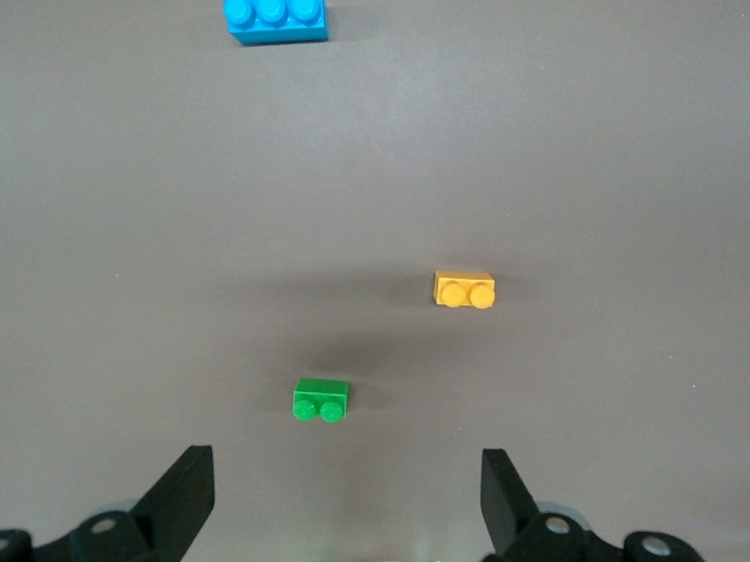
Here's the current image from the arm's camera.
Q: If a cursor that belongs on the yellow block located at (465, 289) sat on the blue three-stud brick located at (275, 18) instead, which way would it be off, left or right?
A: Left.
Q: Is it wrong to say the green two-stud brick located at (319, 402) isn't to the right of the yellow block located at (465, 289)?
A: No.
